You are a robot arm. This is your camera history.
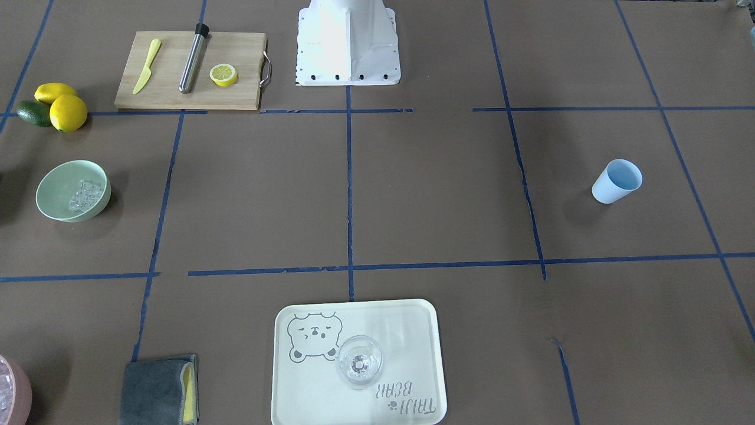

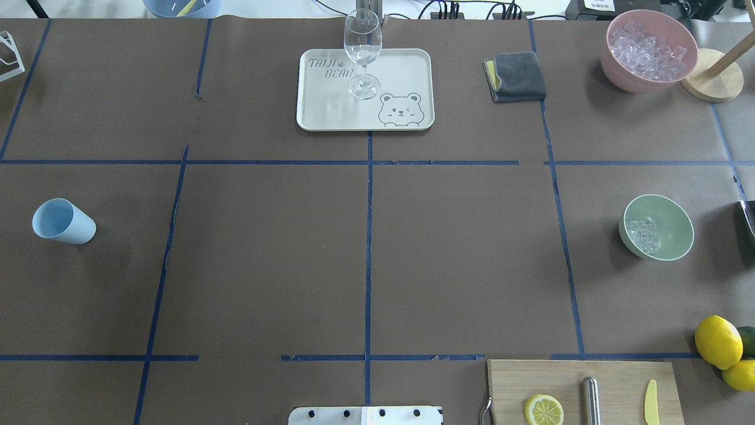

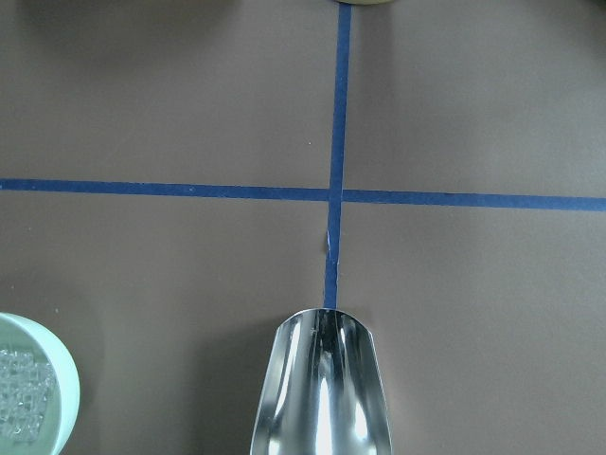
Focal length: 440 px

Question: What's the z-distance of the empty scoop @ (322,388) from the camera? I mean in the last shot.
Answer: 31.9 cm.

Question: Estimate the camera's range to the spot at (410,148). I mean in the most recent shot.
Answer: 34.6 cm.

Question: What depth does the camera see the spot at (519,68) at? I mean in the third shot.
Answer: 34.2 cm.

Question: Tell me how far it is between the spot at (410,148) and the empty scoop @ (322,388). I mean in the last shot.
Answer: 19.5 cm.

